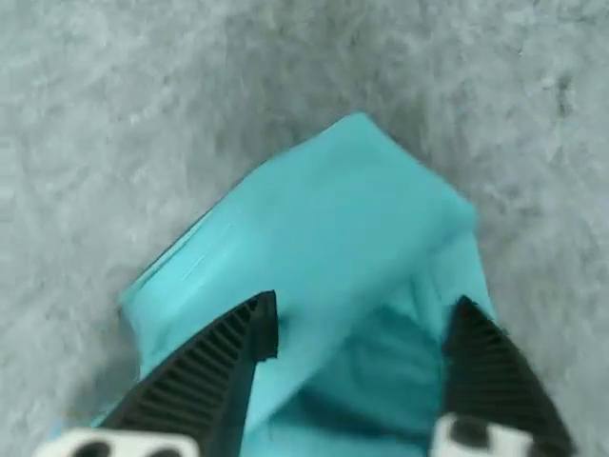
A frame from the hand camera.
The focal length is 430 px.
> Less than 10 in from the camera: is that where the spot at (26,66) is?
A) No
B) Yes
B)
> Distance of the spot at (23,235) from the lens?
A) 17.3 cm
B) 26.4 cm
A)
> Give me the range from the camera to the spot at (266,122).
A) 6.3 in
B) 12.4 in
A)
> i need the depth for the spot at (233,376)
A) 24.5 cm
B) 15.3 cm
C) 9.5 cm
C)
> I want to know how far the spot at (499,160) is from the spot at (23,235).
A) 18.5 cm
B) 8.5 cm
A)
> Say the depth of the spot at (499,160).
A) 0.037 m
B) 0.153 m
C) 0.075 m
B)
